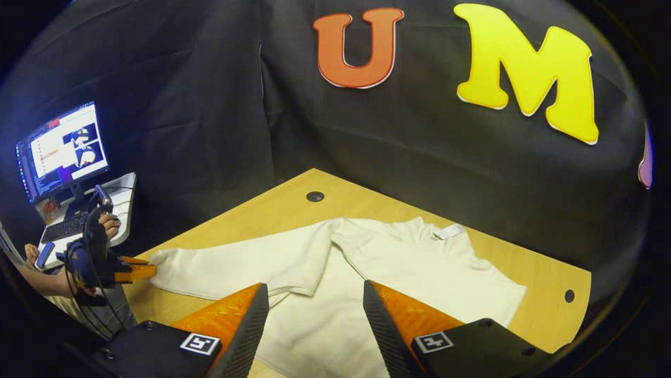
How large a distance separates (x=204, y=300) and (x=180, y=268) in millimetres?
111

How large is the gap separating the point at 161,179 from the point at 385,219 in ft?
3.16

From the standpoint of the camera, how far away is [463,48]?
34.7 centimetres

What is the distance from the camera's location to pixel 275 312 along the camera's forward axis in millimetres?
314

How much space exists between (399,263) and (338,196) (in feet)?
1.09

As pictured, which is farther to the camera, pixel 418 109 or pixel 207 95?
pixel 207 95

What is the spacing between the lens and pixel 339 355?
0.25 metres

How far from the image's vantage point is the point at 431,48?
39.8 centimetres

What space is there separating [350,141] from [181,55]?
2.631 feet

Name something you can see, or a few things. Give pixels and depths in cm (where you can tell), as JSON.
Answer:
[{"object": "garment", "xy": [414, 264], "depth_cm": 43.5}, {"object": "lit monitor", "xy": [63, 152]}]

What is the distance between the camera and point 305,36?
589 mm

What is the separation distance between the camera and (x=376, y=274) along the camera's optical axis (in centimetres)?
40.9

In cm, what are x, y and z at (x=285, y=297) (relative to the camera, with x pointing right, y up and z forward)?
(-8.3, -21.6, 34.4)

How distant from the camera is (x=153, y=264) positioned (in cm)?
35.2

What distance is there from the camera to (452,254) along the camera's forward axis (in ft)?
1.51

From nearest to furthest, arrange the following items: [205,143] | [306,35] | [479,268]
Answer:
[479,268] → [306,35] → [205,143]

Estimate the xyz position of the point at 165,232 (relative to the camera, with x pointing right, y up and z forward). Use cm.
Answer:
(-85.8, -25.8, 88.4)

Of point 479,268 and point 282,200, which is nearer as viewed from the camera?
point 479,268
